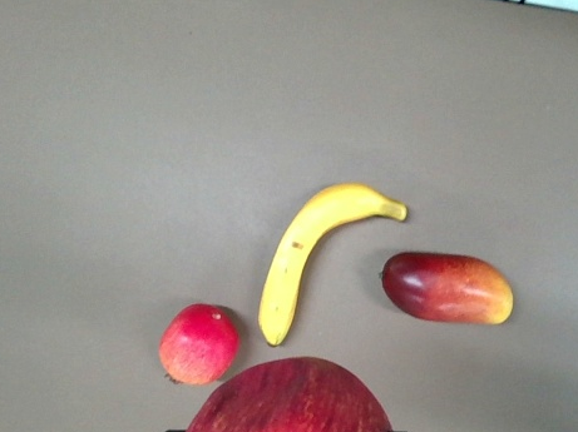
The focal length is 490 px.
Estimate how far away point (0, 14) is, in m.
0.538
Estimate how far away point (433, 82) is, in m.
0.477
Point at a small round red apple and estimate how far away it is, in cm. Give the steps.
Pixel: (199, 344)
Edges: (168, 376), (228, 316)
Size in pixels = √((228 - 168)² + (376 - 316)²) = 85 px
Real size ≈ 8.0 cm
Depth = focal length × real size / size in pixels = 490 × 8.0 / 85 = 46.1 cm
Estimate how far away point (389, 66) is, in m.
0.482
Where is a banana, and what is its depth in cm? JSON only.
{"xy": [339, 204], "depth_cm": 46.4}
